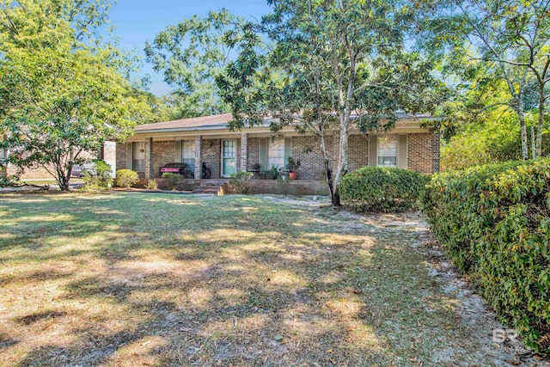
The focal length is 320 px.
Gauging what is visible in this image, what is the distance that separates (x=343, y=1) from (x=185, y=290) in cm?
825

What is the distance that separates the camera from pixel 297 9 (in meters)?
8.44

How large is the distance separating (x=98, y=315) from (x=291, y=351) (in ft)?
5.51

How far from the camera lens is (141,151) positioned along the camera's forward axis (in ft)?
65.5

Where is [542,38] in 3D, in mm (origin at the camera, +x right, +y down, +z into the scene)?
(6100, -3310, 7363)

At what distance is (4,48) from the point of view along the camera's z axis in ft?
65.1

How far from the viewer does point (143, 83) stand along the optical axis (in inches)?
1264

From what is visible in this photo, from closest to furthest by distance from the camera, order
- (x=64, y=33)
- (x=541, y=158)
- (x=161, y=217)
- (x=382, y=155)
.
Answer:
(x=541, y=158) → (x=161, y=217) → (x=382, y=155) → (x=64, y=33)

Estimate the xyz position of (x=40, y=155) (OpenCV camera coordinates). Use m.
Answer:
(-8.61, -1.01, 11.88)

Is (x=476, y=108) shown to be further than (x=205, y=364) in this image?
Yes

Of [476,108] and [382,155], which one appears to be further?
[382,155]

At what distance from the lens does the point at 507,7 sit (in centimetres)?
675

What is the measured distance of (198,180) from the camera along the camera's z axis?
15.4 metres

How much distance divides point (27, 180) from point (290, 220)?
20.5 metres

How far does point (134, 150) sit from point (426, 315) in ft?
66.2

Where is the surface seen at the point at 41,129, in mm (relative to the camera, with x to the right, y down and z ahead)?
(-7971, -1850, 11039)

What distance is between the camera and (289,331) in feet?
8.37

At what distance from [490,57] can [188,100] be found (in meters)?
26.1

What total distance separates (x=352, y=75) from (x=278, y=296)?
7125 mm

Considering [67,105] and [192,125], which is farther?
[192,125]

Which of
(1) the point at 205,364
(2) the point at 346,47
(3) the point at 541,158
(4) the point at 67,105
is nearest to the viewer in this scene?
(1) the point at 205,364

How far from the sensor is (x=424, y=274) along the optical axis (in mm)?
3885

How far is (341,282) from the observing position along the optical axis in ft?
11.8
